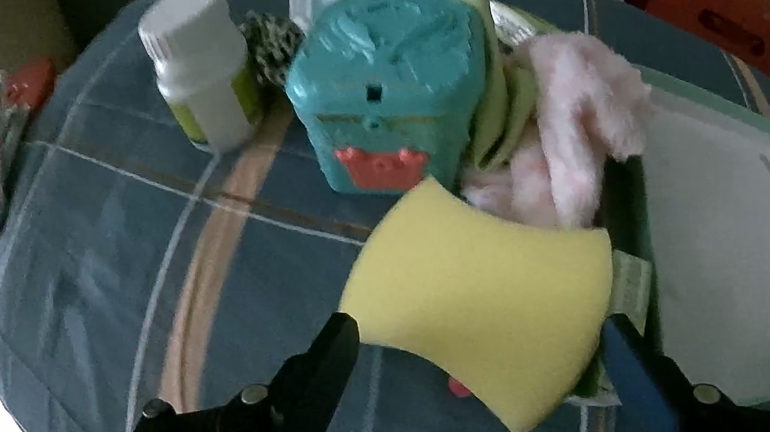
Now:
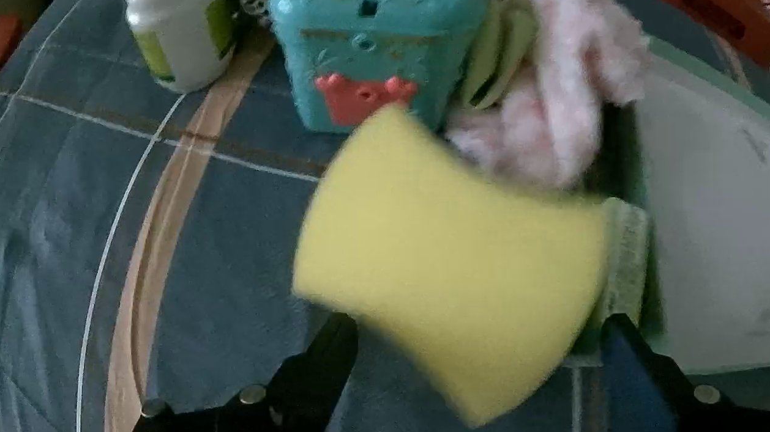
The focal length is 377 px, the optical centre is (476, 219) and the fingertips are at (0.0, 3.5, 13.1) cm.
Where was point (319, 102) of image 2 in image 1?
[341, 170]
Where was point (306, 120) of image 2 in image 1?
[332, 184]
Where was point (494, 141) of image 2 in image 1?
[504, 199]
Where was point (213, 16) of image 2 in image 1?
[239, 87]
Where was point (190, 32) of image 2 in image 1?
[219, 103]
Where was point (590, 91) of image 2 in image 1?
[587, 152]
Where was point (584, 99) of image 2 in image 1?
[582, 160]
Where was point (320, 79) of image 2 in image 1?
[339, 152]
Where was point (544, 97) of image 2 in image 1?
[546, 158]
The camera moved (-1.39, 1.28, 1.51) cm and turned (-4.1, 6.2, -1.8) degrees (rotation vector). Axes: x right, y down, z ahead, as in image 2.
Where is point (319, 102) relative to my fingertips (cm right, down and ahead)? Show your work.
Same point in image 1: (341, 170)
Lens distortion: too large to triangulate
Estimated depth ≈ 14.6 cm
Right of the camera ≈ -6.8 cm
Down from the camera ≈ -5.1 cm
From the fingertips = (right, down, depth) - fingertips = (-6.8, -5.1, 14.6) - (0.0, 3.5, 13.1) = (-6.8, -8.6, 1.5) cm
Is that point where the fingertips would close? no
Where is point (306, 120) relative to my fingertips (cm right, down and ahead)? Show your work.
Same point in image 1: (332, 184)
Lens distortion: too large to triangulate
Estimated depth ≈ 16.1 cm
Right of the camera ≈ -8.0 cm
Down from the camera ≈ -4.7 cm
From the fingertips = (right, down, depth) - fingertips = (-8.0, -4.7, 16.1) - (0.0, 3.5, 13.1) = (-8.0, -8.2, 3.0) cm
Is that point where the fingertips would close? no
